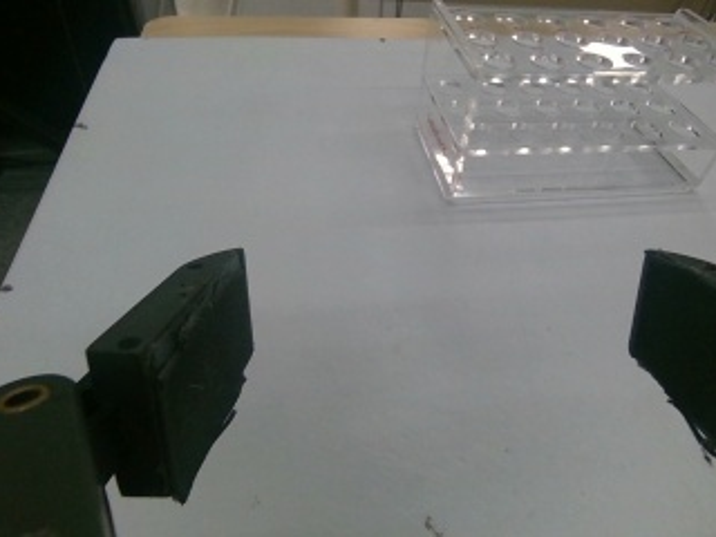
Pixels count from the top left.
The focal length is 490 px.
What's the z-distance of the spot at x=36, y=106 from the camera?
117.9 cm.
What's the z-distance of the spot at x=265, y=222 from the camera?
23.9 cm.
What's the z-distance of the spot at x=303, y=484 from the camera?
15.4 cm.
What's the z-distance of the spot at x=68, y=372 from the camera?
17.9 cm.
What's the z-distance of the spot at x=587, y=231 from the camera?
24.4 cm.
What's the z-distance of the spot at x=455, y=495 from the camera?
15.3 cm.
